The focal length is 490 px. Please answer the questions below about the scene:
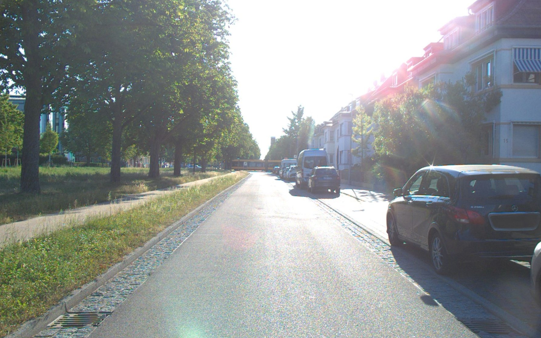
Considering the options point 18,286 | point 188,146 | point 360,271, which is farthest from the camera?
point 188,146

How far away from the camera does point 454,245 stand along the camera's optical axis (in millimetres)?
6984

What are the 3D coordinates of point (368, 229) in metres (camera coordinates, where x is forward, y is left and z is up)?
(12.57, -2.50, -1.47)

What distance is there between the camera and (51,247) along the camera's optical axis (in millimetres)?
7606

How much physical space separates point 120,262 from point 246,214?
8.05 m

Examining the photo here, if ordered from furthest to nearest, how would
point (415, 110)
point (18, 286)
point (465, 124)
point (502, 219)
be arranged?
point (415, 110) → point (465, 124) → point (502, 219) → point (18, 286)

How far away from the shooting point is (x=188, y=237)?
34.5 ft

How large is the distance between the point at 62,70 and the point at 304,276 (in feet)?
43.4

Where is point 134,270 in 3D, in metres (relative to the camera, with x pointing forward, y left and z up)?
(7.29, 2.02, -1.43)

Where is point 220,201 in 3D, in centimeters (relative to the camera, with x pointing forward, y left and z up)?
(2172, 222, -137)

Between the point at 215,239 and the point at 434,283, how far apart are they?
16.2ft

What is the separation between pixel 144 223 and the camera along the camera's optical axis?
38.2 ft

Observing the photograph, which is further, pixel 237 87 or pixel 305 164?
pixel 237 87

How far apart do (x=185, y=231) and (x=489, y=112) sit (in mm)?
16185

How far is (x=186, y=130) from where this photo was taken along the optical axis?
39.5 m

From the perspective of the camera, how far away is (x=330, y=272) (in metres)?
7.21

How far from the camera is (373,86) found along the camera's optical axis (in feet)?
207

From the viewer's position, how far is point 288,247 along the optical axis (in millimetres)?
9293

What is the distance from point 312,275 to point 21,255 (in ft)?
13.2

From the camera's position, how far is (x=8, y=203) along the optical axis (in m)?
13.1

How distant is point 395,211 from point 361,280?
3340mm

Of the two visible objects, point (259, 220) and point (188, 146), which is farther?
point (188, 146)

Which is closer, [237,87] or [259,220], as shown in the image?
[259,220]
